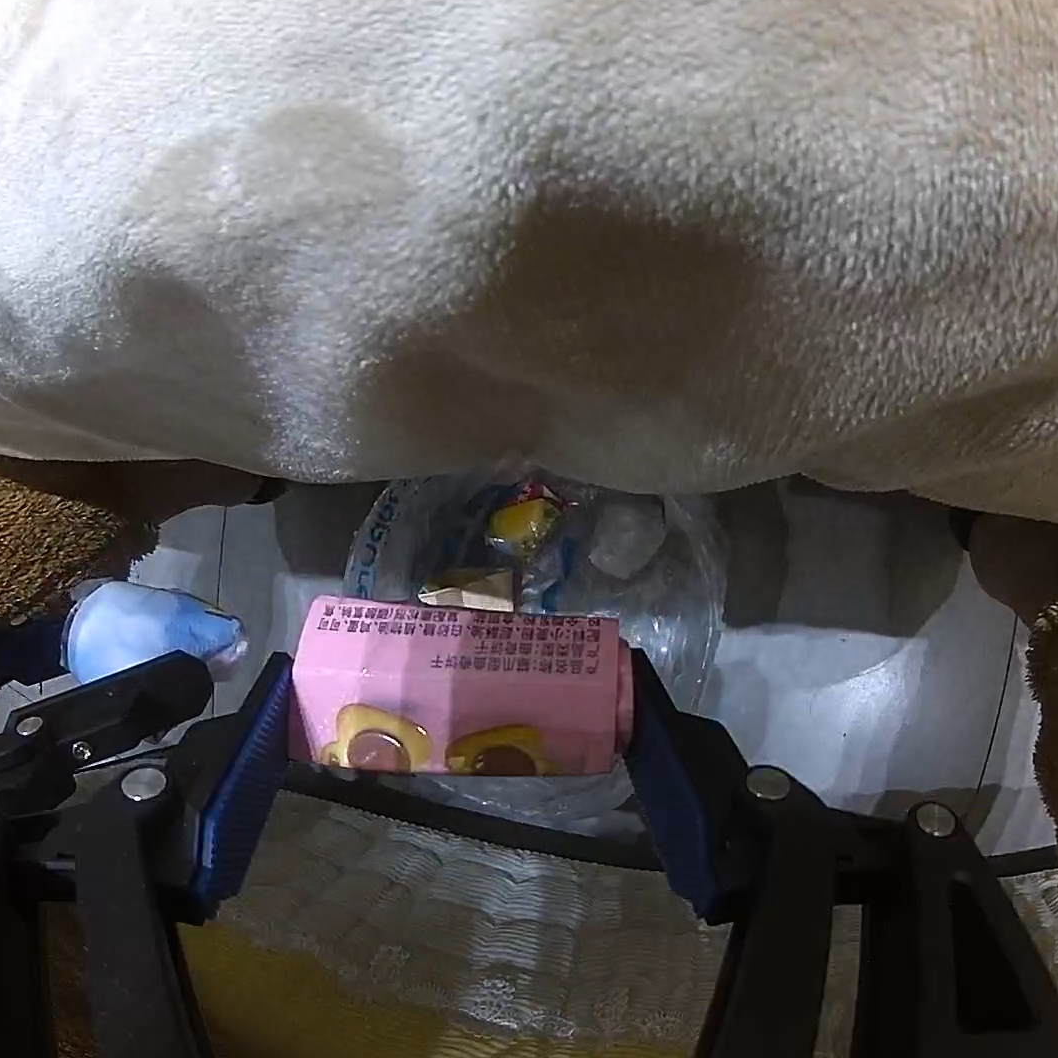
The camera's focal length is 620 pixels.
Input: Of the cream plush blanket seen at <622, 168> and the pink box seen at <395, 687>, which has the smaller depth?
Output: Closer: the cream plush blanket
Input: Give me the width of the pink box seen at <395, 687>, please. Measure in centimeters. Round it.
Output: Somewhere near 3 cm.
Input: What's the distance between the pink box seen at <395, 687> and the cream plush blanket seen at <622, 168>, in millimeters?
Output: Looks like 85 mm.
